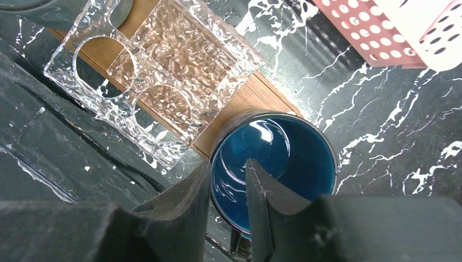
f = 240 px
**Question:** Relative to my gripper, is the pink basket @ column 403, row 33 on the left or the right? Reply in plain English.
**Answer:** Aligning the TCP with the pink basket @ column 403, row 33 requires a shift to the right.

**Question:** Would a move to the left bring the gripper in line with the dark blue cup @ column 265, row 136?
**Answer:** no

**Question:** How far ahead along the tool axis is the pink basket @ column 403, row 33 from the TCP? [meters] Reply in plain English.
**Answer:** The pink basket @ column 403, row 33 lies ahead of the gripper tips, along the gripper axis, by 0.086 meters.

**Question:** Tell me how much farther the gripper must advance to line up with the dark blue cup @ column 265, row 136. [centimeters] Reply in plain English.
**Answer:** The forward offset of the dark blue cup @ column 265, row 136 from the gripper's fingertips along the approach axis is 6.6 centimeters.

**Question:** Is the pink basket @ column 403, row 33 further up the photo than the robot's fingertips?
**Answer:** Yes.

